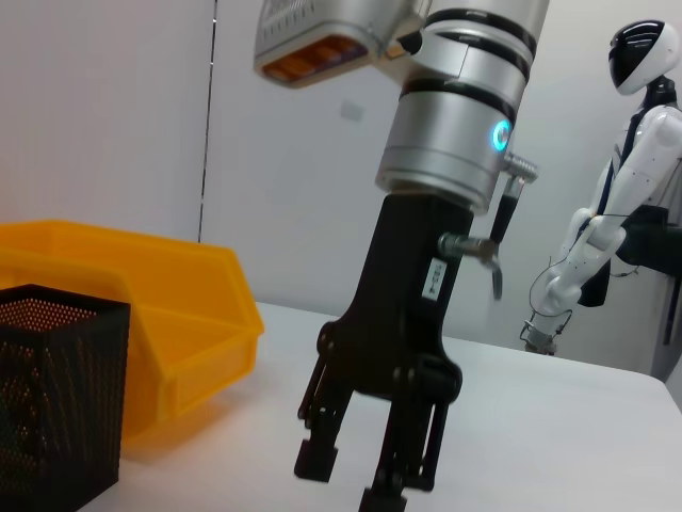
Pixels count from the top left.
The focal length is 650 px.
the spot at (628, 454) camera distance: 51.1 centimetres
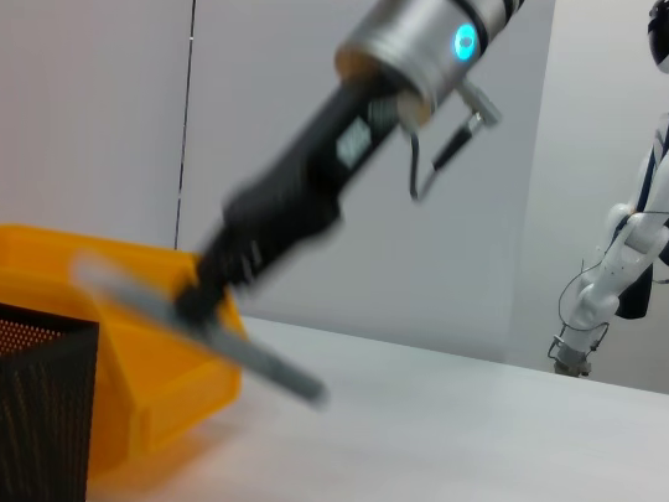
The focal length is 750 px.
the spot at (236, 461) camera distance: 49.6 centimetres
